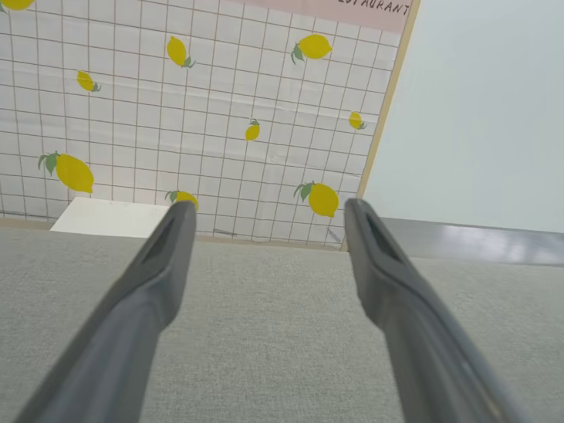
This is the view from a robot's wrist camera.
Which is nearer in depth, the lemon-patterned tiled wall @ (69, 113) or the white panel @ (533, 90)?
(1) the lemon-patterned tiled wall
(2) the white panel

(1) the lemon-patterned tiled wall

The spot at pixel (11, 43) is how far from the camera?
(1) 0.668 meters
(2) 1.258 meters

(1) 0.668 meters

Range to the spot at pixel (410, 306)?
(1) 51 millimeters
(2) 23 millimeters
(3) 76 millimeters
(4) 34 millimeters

(3) 76 millimeters

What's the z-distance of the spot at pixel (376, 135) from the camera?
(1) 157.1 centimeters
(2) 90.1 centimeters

(2) 90.1 centimeters

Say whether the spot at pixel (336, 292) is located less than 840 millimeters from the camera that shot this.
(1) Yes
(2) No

(1) Yes

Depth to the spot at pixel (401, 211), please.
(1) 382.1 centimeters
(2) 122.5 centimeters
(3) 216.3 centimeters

(2) 122.5 centimeters

